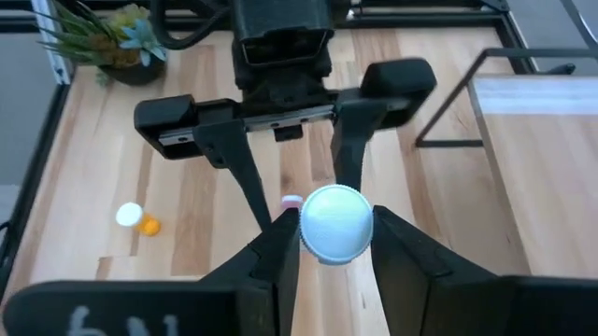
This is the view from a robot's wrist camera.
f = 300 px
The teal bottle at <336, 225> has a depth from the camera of 10.2 centimeters.
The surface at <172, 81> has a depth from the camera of 47.6 centimeters.
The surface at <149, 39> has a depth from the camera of 40.0 centimeters.
